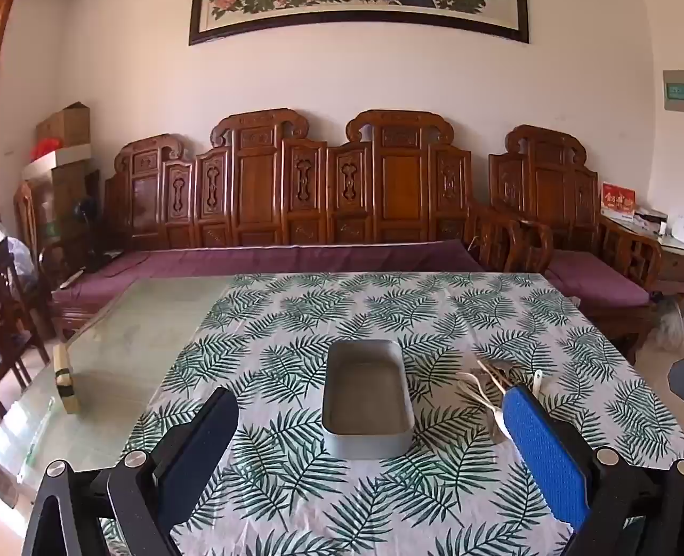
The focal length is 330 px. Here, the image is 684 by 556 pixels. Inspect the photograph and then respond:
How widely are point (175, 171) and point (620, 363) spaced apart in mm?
1987

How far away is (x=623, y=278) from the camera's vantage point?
108.3cm

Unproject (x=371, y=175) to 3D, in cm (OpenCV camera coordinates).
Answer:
(13.2, -48.7, 149.5)

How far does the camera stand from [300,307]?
2.526 ft

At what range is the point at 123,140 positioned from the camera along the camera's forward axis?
1.536m

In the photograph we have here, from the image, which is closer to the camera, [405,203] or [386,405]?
[386,405]

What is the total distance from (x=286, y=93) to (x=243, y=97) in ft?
0.744

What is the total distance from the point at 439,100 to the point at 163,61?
5.044 ft

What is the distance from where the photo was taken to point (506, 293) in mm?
799

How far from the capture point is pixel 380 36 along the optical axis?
1293 mm

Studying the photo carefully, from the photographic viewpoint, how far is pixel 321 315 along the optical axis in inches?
29.04

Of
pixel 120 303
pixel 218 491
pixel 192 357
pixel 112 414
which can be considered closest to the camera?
pixel 218 491

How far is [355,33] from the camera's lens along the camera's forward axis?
129.5cm

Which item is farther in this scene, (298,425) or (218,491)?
(298,425)

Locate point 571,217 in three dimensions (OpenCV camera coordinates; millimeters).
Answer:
(1213, -344, 1422)

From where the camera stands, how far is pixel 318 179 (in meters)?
1.519

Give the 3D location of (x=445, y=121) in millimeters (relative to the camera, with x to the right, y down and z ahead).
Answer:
(480, -762, 1394)

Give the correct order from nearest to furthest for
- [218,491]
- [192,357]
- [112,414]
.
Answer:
[218,491], [112,414], [192,357]

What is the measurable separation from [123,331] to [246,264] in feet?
2.295

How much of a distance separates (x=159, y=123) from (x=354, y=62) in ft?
3.642

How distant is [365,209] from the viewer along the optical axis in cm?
152.4

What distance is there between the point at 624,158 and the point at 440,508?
2.125 meters

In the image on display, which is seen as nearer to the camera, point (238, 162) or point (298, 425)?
point (298, 425)
